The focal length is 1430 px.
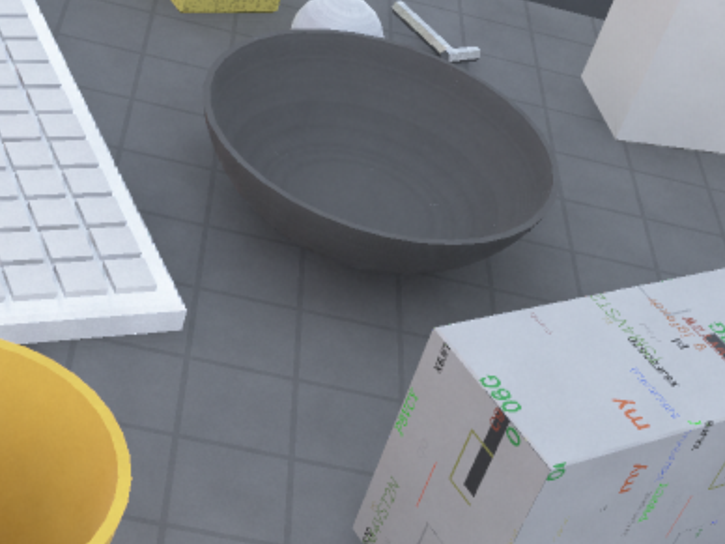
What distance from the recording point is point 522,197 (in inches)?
24.57

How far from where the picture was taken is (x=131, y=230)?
55.5 centimetres

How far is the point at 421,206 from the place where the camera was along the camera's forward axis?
25.29 inches

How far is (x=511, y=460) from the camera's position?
408 mm

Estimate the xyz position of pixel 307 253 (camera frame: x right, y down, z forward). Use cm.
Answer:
(-2.3, -0.8, 59.9)

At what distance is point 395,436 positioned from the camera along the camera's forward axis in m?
0.455

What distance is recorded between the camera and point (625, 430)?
0.415 m

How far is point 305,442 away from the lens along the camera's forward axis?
1.676ft

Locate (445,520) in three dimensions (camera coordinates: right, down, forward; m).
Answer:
(0.026, 0.076, 0.438)

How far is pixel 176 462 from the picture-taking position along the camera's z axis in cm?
48.6

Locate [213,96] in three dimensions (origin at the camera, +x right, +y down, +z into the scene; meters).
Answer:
(-0.062, -0.073, 0.600)

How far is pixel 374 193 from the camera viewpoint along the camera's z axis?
640 mm

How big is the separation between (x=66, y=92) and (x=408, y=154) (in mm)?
157
